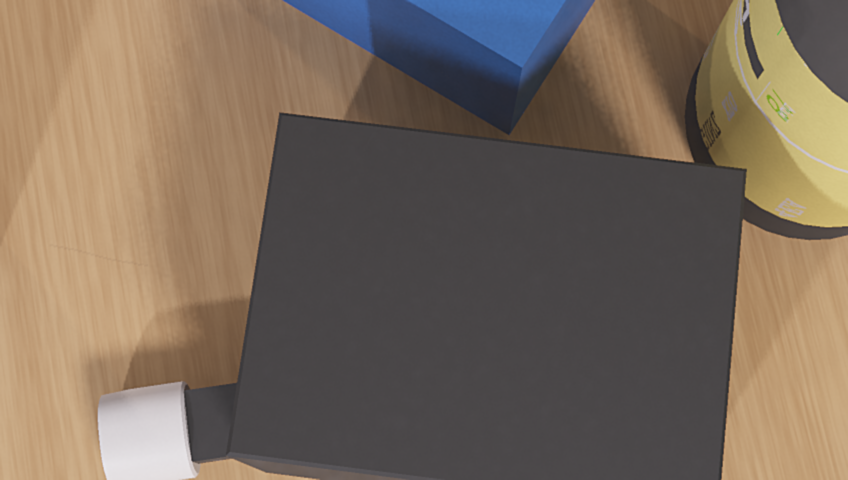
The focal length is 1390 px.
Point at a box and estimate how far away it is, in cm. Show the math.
Pixel: (486, 310)
Edge pixels: (251, 290), (731, 348)
Size in pixels = √((731 - 251)² + (348 - 290)²) = 483 px
Physical size ≈ 9.2 cm
Depth = focal length · physical size / size in pixels = 1390 · 9.2 / 483 = 26.5 cm
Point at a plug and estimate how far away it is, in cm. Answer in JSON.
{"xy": [164, 430], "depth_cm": 30.9}
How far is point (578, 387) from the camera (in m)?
0.26
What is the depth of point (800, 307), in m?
0.33
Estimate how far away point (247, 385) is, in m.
0.26
